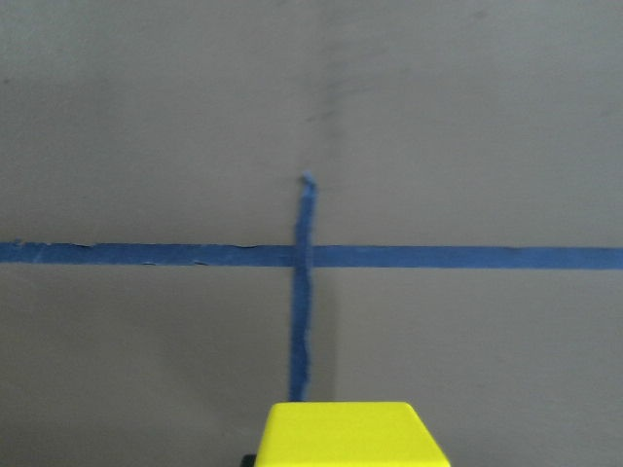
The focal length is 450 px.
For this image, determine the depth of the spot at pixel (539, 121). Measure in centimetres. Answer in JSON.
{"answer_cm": 20.6}
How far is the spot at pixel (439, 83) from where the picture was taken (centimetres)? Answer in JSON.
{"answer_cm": 20.8}
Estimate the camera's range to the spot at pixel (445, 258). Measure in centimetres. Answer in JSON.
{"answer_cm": 20.6}
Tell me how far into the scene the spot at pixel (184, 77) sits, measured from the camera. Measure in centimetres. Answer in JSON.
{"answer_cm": 21.2}
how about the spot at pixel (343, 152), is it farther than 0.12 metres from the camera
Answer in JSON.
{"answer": true}
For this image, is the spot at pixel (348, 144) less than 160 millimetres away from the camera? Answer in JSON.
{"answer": false}
